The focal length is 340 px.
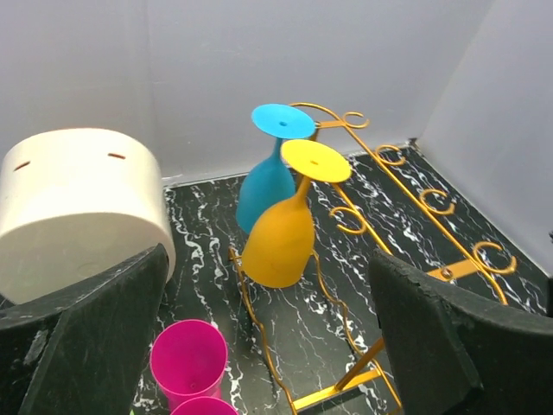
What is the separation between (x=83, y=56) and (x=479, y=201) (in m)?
0.95

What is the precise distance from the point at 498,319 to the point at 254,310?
1.798ft

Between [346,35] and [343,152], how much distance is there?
31.7 centimetres

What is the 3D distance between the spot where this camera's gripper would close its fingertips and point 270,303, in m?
0.48

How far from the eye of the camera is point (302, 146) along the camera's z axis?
1.180ft

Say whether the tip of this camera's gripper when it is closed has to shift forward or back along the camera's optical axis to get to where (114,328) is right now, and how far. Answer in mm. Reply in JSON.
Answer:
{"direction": "back", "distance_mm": 50}

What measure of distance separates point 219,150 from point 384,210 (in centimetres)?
41.8

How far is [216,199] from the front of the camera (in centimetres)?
76.7

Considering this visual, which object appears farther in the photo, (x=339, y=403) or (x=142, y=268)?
(x=339, y=403)

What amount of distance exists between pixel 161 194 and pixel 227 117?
30.3 centimetres

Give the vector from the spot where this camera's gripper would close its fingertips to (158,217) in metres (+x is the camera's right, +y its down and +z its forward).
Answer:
(-0.147, -0.009, 0.303)

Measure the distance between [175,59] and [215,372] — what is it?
53.0 centimetres

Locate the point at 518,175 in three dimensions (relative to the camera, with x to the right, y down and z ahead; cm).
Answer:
(58.8, -8.2, 79.3)

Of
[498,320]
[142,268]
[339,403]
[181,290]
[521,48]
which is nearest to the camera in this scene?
[498,320]

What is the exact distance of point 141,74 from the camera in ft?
2.02

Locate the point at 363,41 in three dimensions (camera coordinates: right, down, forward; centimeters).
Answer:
(20.7, -37.4, 74.5)

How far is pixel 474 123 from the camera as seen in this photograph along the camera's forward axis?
877 millimetres

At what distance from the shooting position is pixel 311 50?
0.71 m

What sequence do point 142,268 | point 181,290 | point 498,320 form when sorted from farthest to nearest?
1. point 181,290
2. point 142,268
3. point 498,320

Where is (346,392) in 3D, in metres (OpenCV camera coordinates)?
(0.118, 0.280, 0.517)

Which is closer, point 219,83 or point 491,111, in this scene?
point 219,83

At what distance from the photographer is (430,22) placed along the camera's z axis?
0.77 meters

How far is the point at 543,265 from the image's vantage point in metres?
0.75

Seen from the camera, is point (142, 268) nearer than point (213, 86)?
Yes

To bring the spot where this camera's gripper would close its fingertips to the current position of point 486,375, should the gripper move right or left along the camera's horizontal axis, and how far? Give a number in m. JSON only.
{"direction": "right", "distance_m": 0.045}

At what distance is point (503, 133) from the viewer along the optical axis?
2.656 feet

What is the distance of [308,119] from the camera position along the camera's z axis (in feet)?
1.32
